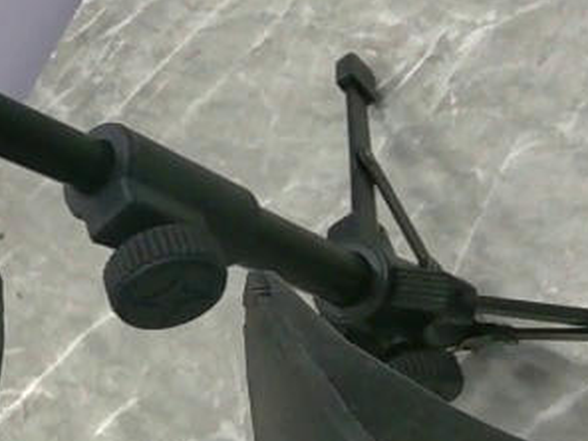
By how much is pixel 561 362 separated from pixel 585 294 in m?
0.020

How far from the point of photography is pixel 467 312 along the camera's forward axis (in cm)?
24.0

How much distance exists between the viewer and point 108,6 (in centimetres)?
45.4

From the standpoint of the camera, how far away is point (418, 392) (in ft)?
0.317

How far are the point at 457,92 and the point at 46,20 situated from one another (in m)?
0.299

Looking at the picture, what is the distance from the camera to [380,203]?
0.310 m

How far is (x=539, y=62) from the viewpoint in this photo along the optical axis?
294mm

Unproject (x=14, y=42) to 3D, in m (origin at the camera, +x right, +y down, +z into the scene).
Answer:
(-0.171, -0.109, 0.504)

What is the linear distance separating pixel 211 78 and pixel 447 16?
114 millimetres

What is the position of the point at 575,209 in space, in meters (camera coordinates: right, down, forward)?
(0.081, -0.004, 0.272)

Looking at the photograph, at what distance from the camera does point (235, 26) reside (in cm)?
38.7

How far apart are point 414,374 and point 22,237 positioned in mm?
267

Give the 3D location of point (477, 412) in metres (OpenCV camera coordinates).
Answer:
(0.053, 0.057, 0.270)

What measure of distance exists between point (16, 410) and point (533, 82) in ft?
0.875

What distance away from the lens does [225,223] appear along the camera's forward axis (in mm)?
172

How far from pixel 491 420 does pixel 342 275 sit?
84 millimetres

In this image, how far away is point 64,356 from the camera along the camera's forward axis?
15.26 inches

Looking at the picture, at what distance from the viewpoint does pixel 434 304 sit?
0.227 metres
